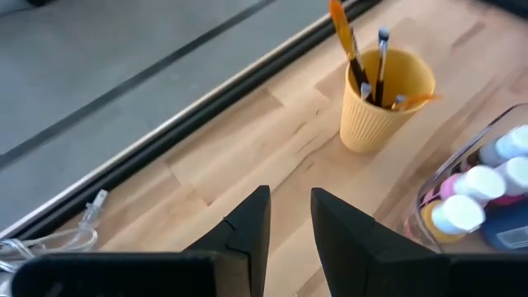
<question>Figure out the three-component gripper-frame offset to the thin brush at <378, 100>. Answer in mm.</question>
<answer>Right: 106 millimeters, up: 10 millimeters, forward: 184 millimeters.</answer>
